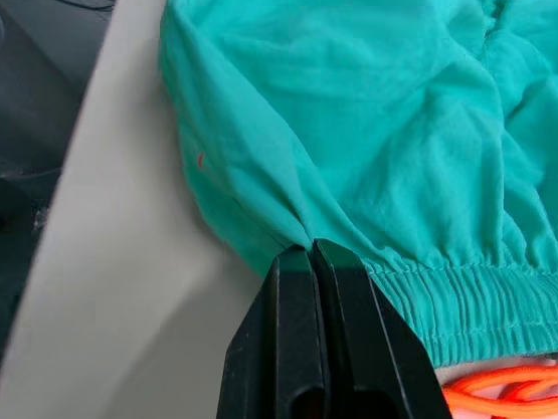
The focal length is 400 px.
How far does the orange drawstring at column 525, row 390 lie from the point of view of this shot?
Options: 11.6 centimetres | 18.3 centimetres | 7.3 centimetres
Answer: 11.6 centimetres
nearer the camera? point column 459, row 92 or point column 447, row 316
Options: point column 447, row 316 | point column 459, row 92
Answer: point column 447, row 316
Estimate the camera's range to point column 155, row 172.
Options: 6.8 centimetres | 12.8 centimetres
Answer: 12.8 centimetres
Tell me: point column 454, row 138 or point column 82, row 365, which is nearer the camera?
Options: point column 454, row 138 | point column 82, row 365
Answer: point column 82, row 365
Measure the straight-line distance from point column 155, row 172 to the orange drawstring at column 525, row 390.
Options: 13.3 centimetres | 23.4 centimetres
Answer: 13.3 centimetres
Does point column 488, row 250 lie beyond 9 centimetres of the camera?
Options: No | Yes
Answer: Yes
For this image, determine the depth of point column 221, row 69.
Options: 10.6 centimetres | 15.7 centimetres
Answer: 10.6 centimetres
